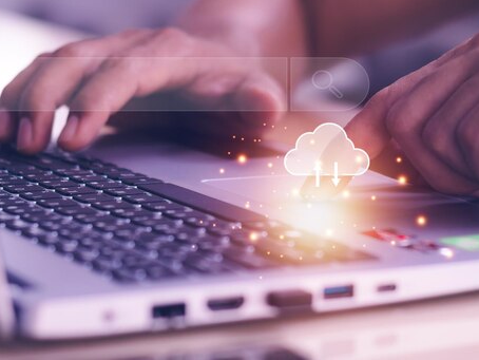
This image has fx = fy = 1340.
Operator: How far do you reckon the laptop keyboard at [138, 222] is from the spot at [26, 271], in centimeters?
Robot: 7.6 centimeters
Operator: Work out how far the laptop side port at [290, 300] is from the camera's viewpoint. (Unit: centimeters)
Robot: 52.7 centimeters
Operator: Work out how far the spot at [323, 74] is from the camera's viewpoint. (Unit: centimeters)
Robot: 77.4 centimeters
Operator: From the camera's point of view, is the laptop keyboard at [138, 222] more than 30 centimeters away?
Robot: Yes
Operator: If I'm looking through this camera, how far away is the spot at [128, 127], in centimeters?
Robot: 87.1 centimeters
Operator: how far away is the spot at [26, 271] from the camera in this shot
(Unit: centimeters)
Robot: 53.1 centimeters
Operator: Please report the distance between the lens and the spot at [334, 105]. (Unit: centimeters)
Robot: 78.4 centimeters
